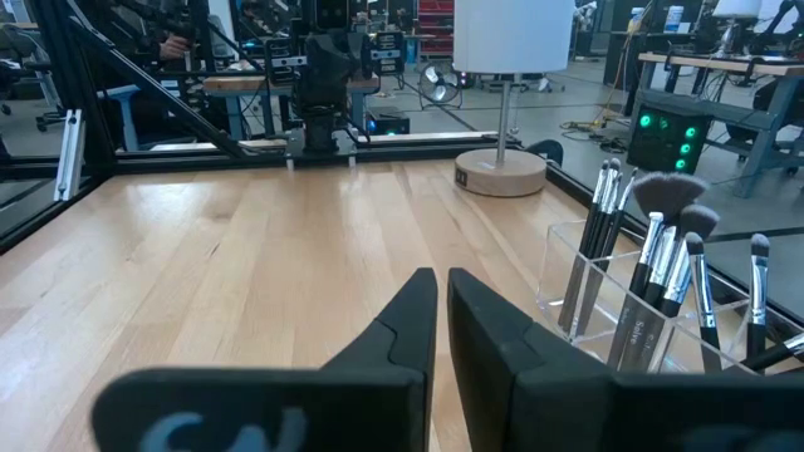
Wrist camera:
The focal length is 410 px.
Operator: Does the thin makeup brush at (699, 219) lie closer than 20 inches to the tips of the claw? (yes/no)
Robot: yes
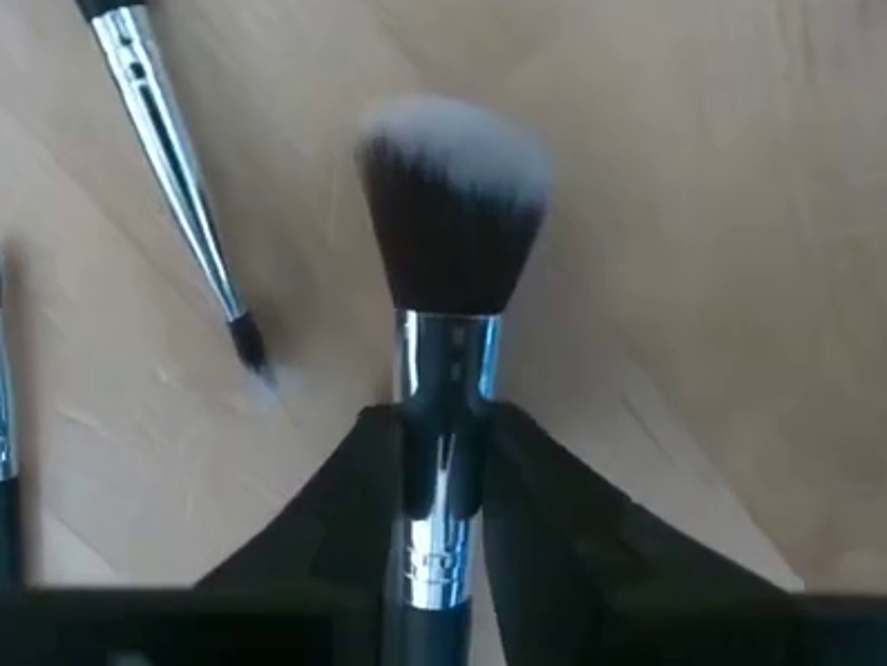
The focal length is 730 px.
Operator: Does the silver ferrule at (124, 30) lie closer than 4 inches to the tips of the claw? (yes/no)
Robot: yes
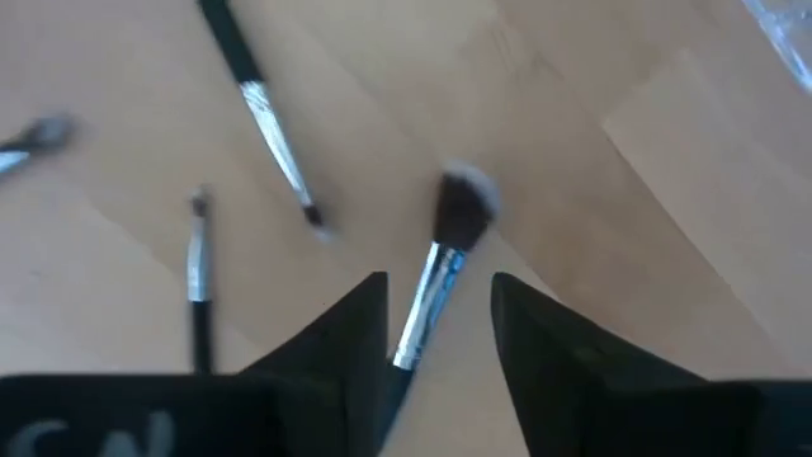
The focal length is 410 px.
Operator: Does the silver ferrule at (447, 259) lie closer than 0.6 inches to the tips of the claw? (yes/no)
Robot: no
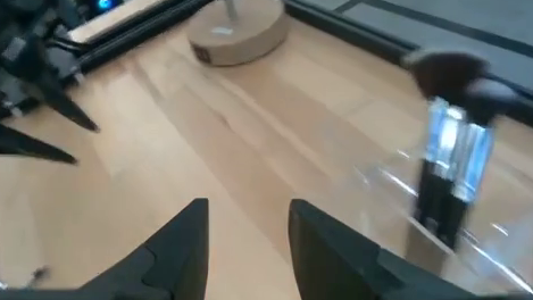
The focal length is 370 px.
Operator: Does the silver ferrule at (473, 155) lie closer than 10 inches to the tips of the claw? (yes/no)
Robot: yes
